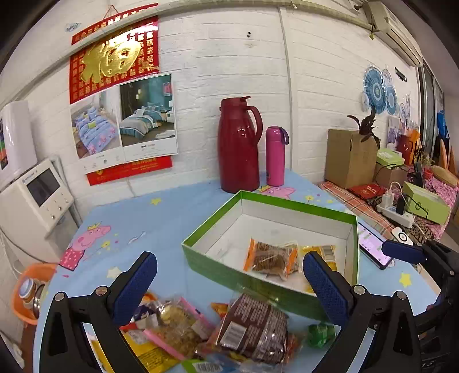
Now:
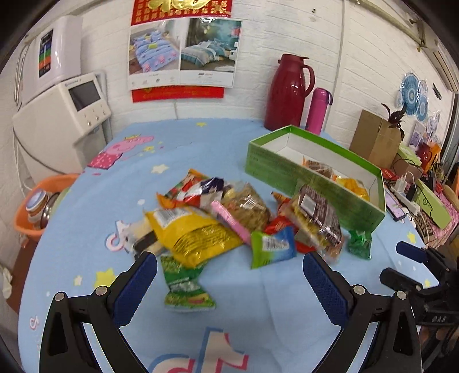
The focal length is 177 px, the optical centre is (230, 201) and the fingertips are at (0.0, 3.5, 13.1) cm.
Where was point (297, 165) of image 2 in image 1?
[233, 269]
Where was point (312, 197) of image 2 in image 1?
[243, 321]
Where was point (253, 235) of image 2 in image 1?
[185, 362]
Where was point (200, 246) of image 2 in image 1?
out of view
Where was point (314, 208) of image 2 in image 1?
[242, 336]
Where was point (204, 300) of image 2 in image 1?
out of view
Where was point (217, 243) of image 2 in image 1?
[155, 366]
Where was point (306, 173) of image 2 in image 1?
[245, 276]
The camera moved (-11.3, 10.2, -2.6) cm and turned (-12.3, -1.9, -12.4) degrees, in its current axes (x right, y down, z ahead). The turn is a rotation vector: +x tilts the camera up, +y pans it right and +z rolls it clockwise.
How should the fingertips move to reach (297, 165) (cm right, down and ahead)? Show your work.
Match in image 1: (233, 269)
Lens distortion: too large to triangulate
Estimated depth ≈ 27.2 cm
Right of the camera ≈ 11.1 cm
Down from the camera ≈ -5.9 cm
Offset = (right, down, depth) - fingertips = (11.1, -5.9, 27.2) - (0.0, 3.5, 13.1) = (11.1, -9.4, 14.1) cm
Would the fingertips close on that exact spot? no
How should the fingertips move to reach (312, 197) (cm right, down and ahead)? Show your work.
Match in image 1: (243, 321)
Lens distortion: too large to triangulate
Estimated depth ≈ 21.6 cm
Right of the camera ≈ 10.8 cm
Down from the camera ≈ -0.5 cm
Offset = (right, down, depth) - fingertips = (10.8, -0.5, 21.6) - (0.0, 3.5, 13.1) = (10.8, -4.0, 8.5) cm
Would the fingertips close on that exact spot? no
